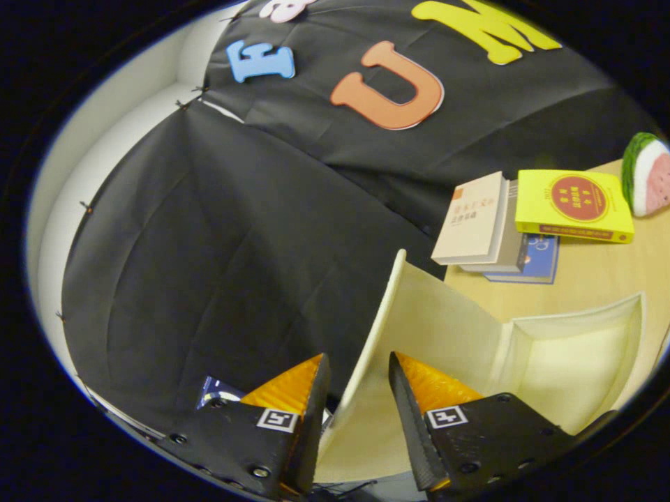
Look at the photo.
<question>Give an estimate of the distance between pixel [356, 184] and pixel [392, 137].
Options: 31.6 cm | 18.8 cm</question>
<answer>31.6 cm</answer>
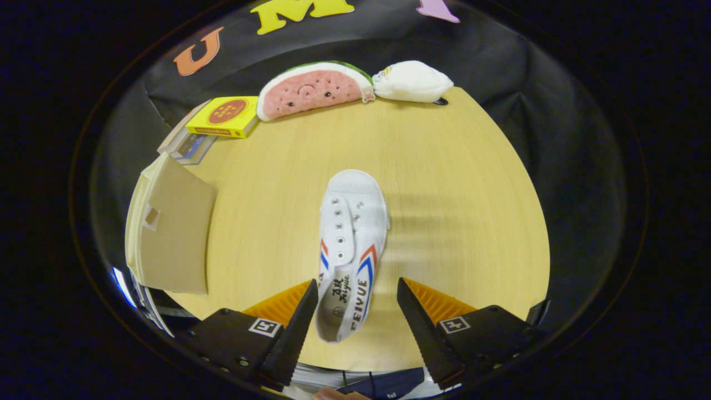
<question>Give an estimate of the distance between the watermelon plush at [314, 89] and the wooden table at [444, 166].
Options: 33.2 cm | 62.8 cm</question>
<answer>33.2 cm</answer>
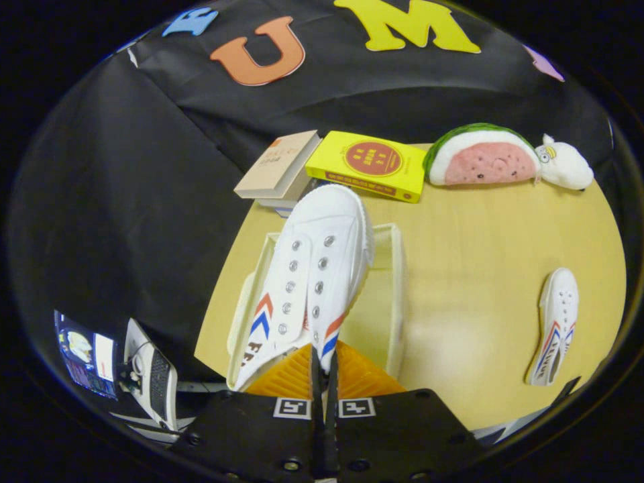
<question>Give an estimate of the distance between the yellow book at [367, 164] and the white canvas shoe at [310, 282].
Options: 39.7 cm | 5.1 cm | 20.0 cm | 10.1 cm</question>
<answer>39.7 cm</answer>
